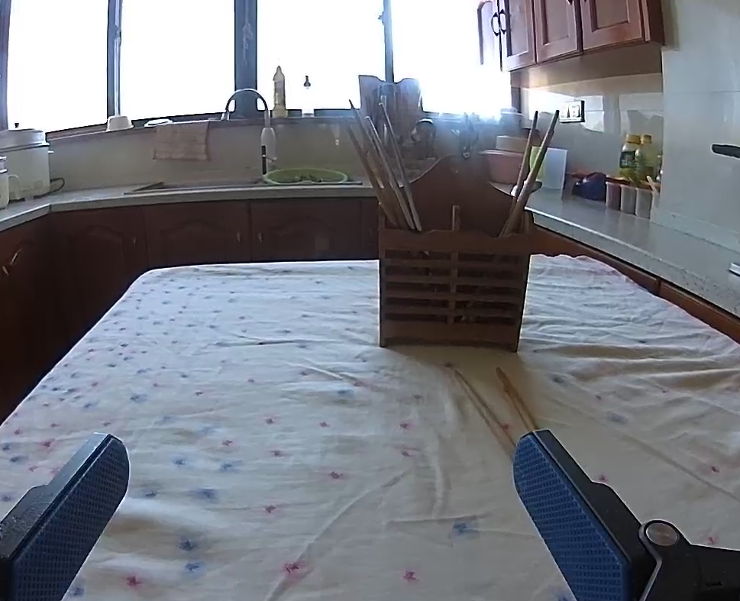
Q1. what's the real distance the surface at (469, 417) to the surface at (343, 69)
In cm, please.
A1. 205.0

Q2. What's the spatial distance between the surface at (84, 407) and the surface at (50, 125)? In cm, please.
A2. 225.5

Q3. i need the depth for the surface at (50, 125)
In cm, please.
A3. 184.4

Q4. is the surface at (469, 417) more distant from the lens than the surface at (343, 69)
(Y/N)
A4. N

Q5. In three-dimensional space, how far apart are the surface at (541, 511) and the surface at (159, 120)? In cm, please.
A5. 225.8

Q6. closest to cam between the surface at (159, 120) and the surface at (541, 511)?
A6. surface at (541, 511)

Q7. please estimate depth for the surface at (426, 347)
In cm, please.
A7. 46.2

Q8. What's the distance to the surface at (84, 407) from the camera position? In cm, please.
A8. 31.9

